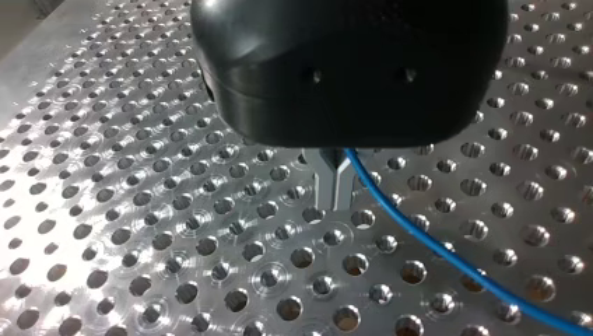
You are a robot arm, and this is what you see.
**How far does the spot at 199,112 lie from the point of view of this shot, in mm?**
Close to 228mm.

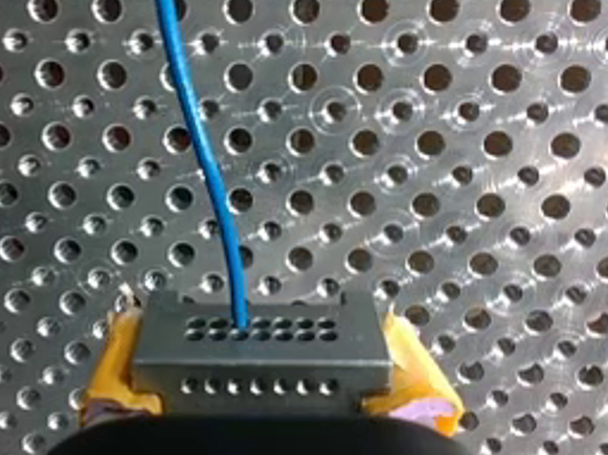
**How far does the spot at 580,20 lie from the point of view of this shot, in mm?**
Close to 218mm.

